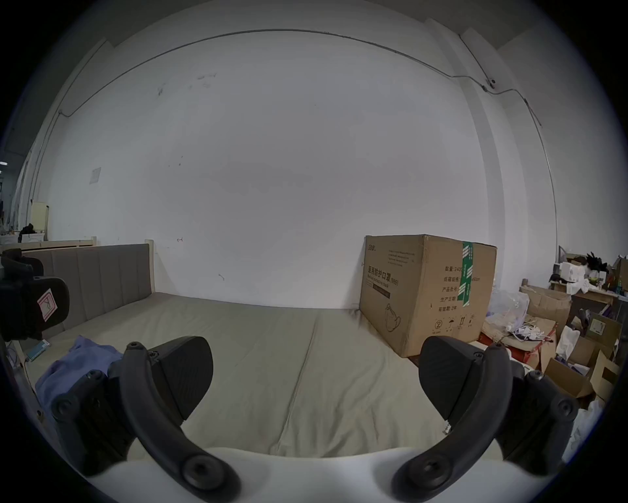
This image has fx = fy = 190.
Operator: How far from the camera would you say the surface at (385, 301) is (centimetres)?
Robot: 85.6 centimetres
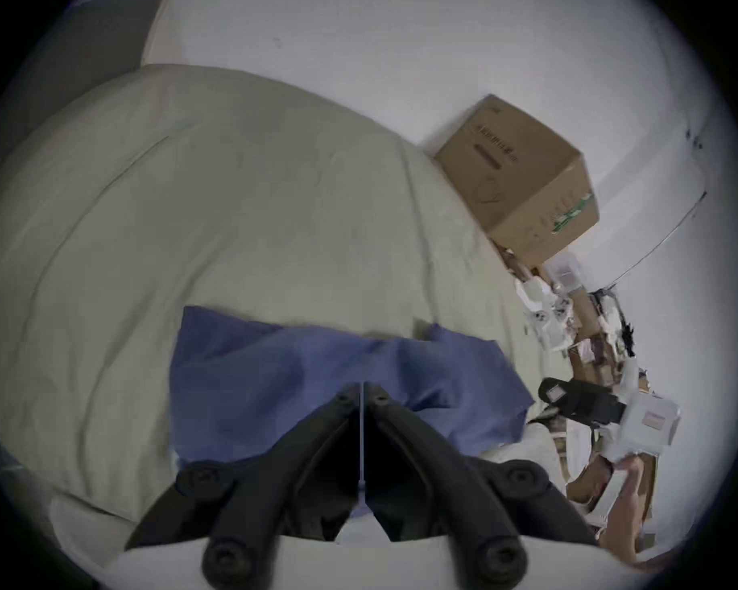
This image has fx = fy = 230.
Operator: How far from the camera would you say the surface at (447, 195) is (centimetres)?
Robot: 72.7 centimetres
